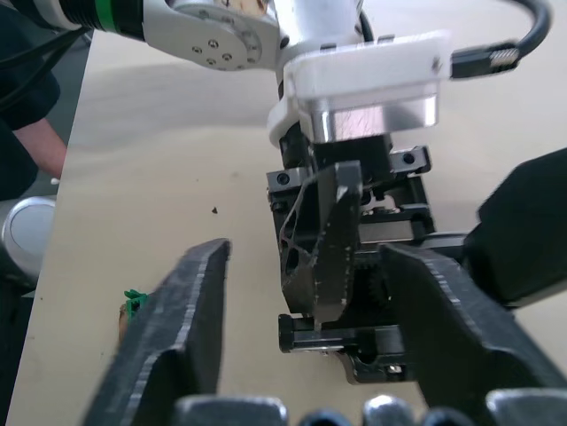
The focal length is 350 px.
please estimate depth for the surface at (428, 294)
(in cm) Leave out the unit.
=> 7.3
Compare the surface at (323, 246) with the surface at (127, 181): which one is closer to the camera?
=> surface at (323, 246)
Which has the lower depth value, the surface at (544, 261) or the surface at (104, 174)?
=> surface at (544, 261)
